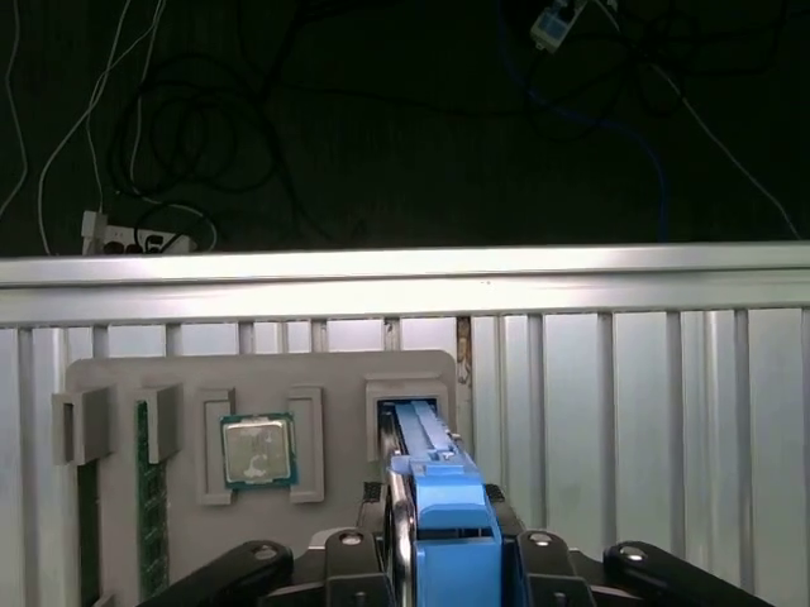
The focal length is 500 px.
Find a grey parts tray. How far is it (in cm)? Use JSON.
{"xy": [179, 381], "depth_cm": 26.2}
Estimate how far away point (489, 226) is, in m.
1.101
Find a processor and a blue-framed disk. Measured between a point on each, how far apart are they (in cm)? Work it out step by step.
Processor: at (260, 450), depth ≈ 25.2 cm
Blue-framed disk: at (420, 436), depth ≈ 17.9 cm
Gap across the image ≈ 8.3 cm
Depth gap = 25.2 - 17.9 = 7.3 cm
Distance = √(gap across the image² + depth gap²) = √(8.3² + 7.3²) = 11.1 cm
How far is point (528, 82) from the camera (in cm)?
110.4
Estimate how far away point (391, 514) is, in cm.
13.4
